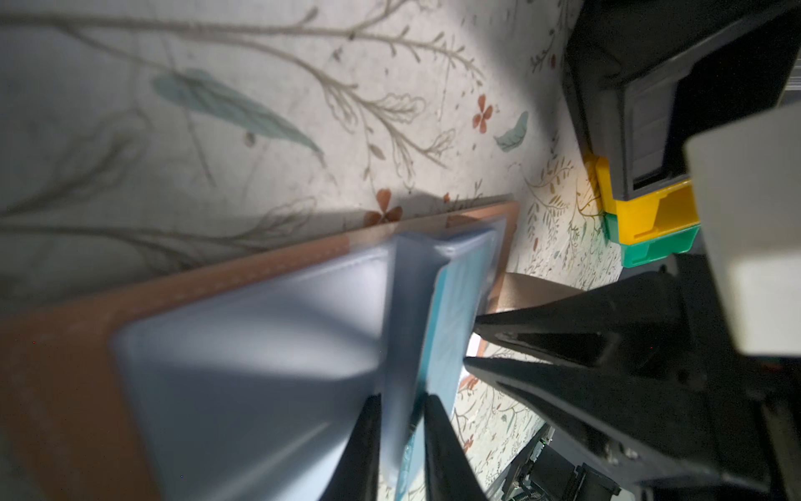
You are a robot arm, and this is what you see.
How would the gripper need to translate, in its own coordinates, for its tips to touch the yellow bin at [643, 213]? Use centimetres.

Right by 19.8 cm, up by 1.1 cm, forward by 15.4 cm.

